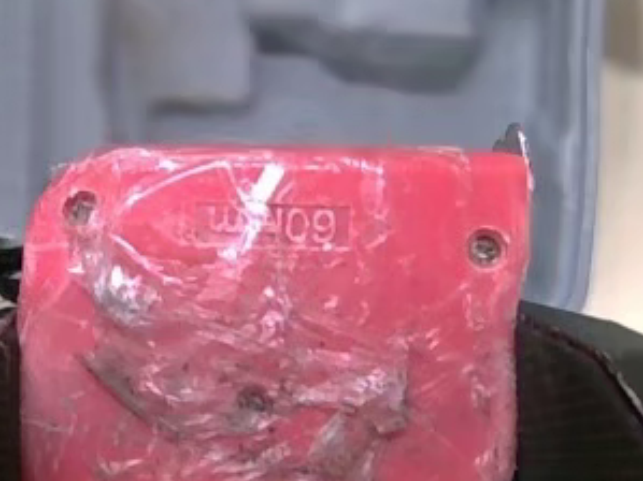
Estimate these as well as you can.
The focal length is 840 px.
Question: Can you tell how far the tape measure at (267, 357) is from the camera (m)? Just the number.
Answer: 0.088

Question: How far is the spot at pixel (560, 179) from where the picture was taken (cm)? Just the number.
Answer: 18.4

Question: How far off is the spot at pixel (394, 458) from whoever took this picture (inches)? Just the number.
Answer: 3.5

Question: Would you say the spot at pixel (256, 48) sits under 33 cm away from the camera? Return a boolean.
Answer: True

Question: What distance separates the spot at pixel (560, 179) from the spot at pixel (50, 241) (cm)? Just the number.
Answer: 12.3

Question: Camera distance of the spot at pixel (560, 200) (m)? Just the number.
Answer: 0.183

